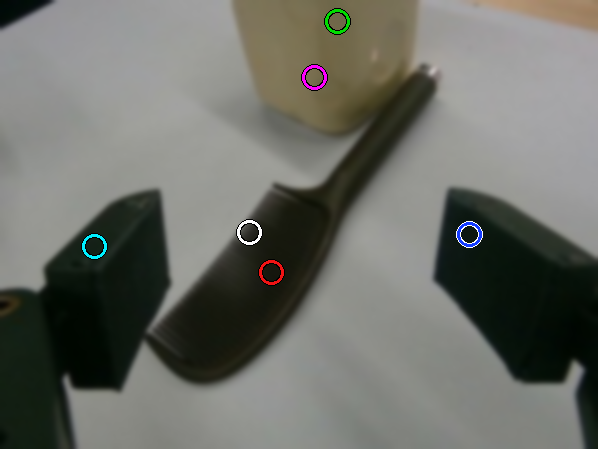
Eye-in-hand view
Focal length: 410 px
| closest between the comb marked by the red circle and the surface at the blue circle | The surface at the blue circle. |
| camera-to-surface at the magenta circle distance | 21.2 centimeters. |
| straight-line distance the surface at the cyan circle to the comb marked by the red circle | 12.7 centimeters. |
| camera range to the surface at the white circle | 21.4 centimeters. |
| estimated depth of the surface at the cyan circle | 7.4 centimeters. |
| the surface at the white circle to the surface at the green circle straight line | 11.1 centimeters. |
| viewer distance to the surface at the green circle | 18.8 centimeters. |
